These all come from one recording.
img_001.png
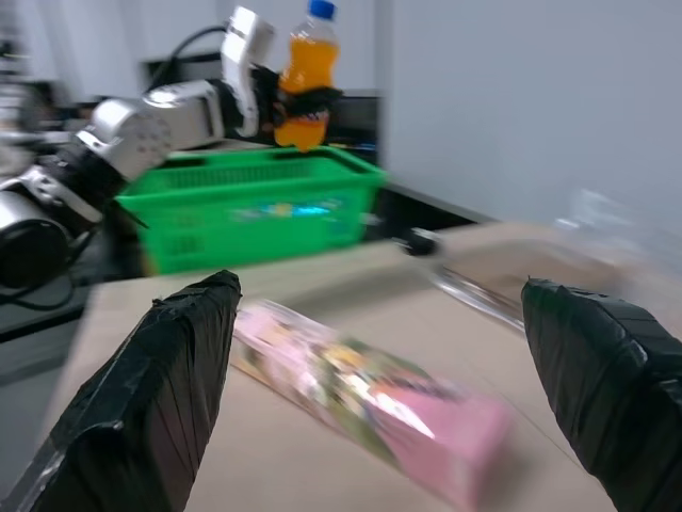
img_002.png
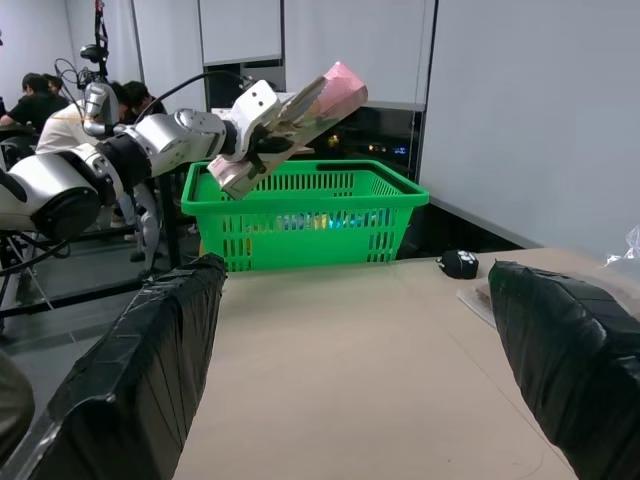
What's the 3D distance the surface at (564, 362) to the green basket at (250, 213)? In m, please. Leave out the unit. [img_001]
0.580
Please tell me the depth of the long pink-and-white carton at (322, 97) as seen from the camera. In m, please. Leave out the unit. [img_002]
0.512
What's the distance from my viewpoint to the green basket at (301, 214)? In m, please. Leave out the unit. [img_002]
0.616
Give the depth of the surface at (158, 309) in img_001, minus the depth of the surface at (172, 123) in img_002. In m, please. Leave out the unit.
-0.358
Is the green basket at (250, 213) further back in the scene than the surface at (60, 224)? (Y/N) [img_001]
Y
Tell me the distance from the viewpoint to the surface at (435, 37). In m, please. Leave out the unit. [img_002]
1.140
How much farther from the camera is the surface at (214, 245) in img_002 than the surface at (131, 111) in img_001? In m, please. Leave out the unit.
0.256
